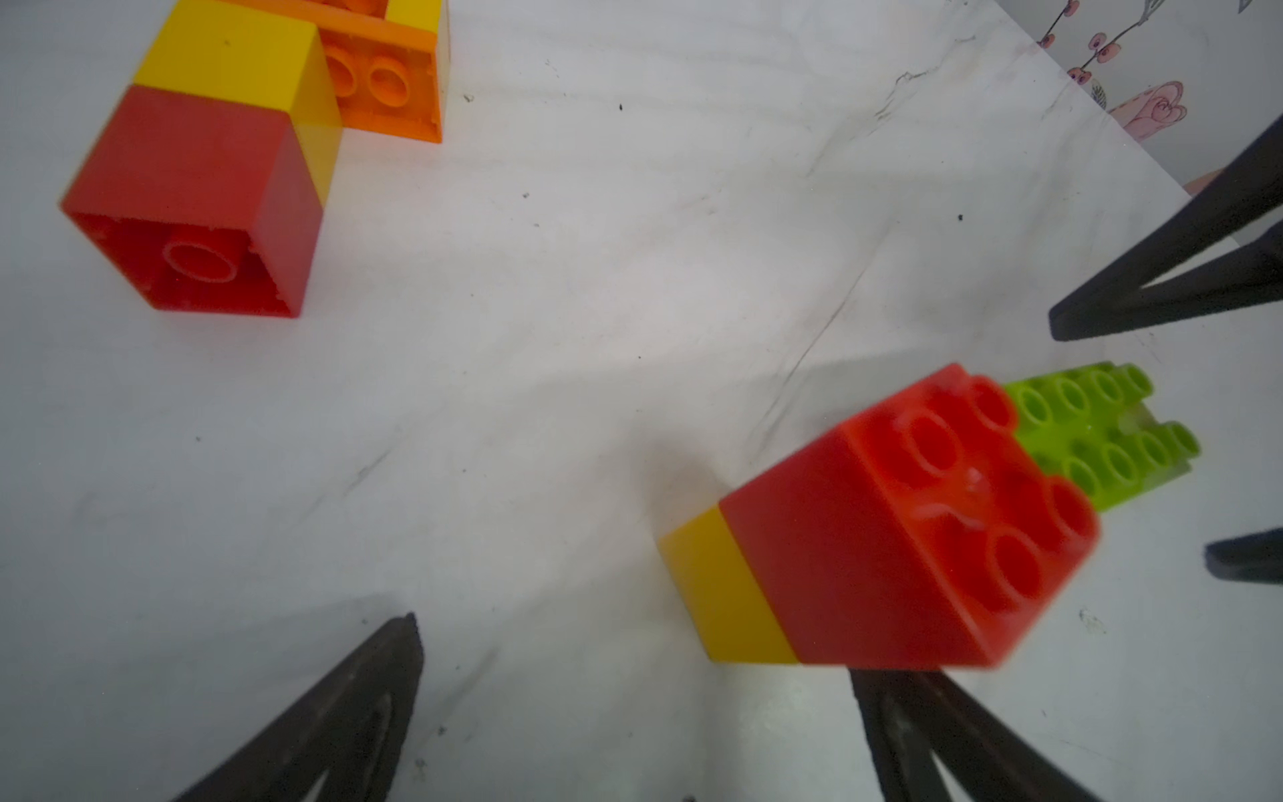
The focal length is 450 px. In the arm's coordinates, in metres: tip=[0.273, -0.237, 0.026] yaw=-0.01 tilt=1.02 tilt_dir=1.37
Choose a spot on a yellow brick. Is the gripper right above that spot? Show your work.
Yellow brick: pixel (238, 54)
Where the gripper would land: (612, 648)
Offset right in the picture ≈ -0.113 m
Offset up in the picture ≈ 0.127 m
Picture right, in the arm's axes = (cos(yaw), sin(yaw)) = (cos(-0.01), sin(-0.01)) = (1.000, -0.010)
Picture up, in the arm's axes = (-sin(yaw), cos(yaw)) = (0.010, 1.000)
Move = offset right × picture right + offset up × picture up = -0.113 × (1.000, -0.010) + 0.127 × (0.010, 1.000) = (-0.112, 0.128) m
Goal = tip + move = (0.273, -0.237) + (-0.112, 0.128) = (0.161, -0.109) m
Distance to move = √((-0.112)² + 0.128²) = 0.170 m
Lined up (within 0.02 m)? 0.170 ≥ 0.02, so no
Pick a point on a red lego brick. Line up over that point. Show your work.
Red lego brick: pixel (911, 539)
Where the gripper would land: (612, 648)
Offset right in the picture ≈ 0.019 m
Offset up in the picture ≈ 0.009 m
Picture right, in the arm's axes = (cos(yaw), sin(yaw)) = (cos(-0.01), sin(-0.01)) = (1.000, -0.010)
Picture up, in the arm's axes = (-sin(yaw), cos(yaw)) = (0.010, 1.000)
Move = offset right × picture right + offset up × picture up = 0.019 × (1.000, -0.010) + 0.009 × (0.010, 1.000) = (0.019, 0.009) m
Goal = tip + move = (0.273, -0.237) + (0.019, 0.009) = (0.292, -0.228) m
Distance to move = √(0.019² + 0.009²) = 0.021 m
Lined up to begin with (within 0.02 m)? 0.021 ≥ 0.02, so no
